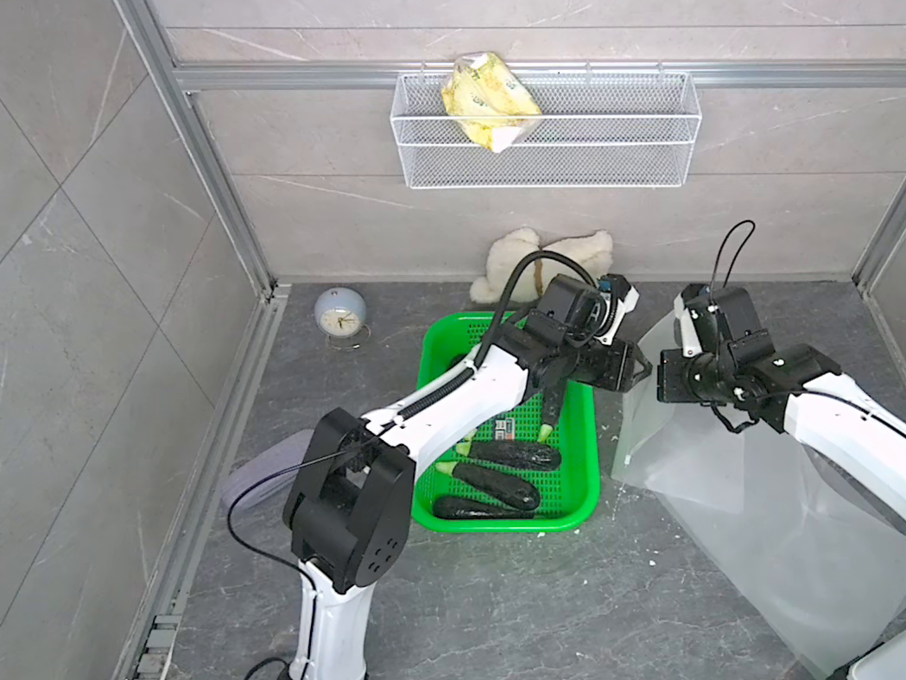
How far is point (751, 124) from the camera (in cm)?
101.9
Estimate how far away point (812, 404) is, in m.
0.563
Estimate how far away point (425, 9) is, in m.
0.878
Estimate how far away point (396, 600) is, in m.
0.851
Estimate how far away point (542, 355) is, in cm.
66.3
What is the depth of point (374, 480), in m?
0.501
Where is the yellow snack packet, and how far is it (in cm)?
(482, 91), 88.0 cm
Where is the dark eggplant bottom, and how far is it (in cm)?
(453, 506), 89.1 cm
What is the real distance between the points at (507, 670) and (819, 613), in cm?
42.0
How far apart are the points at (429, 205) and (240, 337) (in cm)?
45.3
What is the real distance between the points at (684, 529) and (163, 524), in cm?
78.9
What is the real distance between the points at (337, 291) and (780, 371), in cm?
75.5
